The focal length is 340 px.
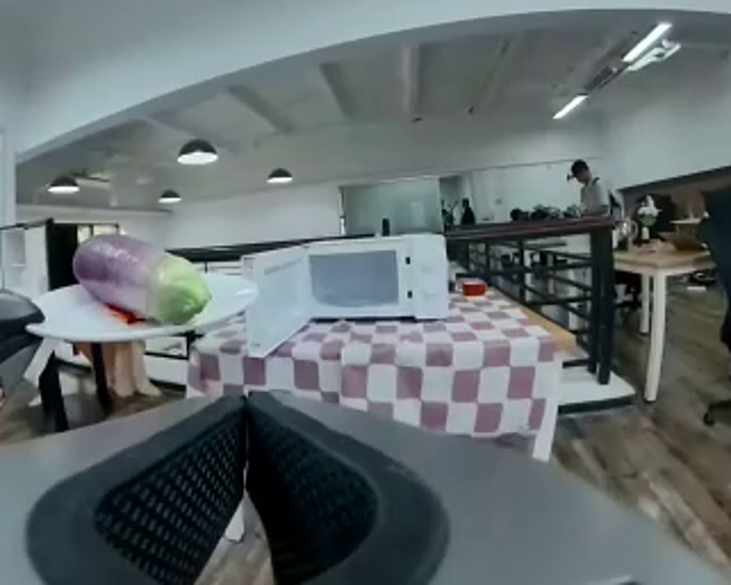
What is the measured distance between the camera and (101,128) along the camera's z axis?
203.2cm

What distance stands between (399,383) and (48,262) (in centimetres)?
158.1

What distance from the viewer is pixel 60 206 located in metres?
4.023

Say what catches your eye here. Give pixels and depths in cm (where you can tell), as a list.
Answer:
- railing [563, 276]
- red-and-white checkered table [417, 358]: 85.8 cm
- eggplant [126, 276]: 15.4 cm
- white microwave [358, 276]: 112.7 cm

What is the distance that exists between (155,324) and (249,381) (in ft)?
2.620

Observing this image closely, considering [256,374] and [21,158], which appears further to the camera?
[21,158]

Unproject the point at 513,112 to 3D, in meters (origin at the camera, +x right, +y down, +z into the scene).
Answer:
(2.827, -3.041, 5.776)

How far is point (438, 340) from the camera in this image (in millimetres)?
885

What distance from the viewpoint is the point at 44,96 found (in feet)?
6.234

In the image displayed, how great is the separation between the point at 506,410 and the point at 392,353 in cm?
31.1

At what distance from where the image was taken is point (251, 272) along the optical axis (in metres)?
0.729

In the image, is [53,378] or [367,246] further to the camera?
[53,378]

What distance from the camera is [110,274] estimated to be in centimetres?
16.2

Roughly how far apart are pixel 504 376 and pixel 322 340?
0.454 meters

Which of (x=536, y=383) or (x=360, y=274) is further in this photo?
(x=360, y=274)

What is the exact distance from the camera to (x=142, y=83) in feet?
5.976

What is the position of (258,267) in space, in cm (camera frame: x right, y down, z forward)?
(-23.9, -5.3, 75.4)

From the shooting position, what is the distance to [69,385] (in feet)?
6.134
